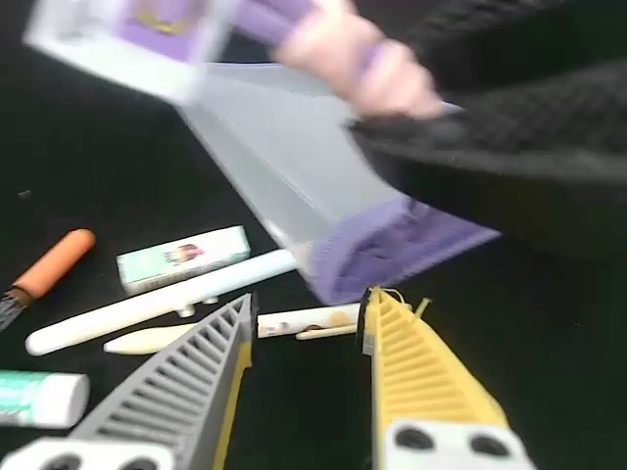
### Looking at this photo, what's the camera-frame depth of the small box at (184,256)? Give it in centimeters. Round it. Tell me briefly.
The depth of the small box at (184,256) is 23 centimeters.

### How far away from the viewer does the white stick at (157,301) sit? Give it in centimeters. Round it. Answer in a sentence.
The z-distance from the camera to the white stick at (157,301) is 21 centimeters.

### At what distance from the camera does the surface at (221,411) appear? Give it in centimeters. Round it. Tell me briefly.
The depth of the surface at (221,411) is 9 centimeters.

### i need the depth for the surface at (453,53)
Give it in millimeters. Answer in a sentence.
The surface at (453,53) appears at a camera distance of 98 millimeters.

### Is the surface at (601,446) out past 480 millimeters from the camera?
nope

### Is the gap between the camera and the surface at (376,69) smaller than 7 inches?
yep

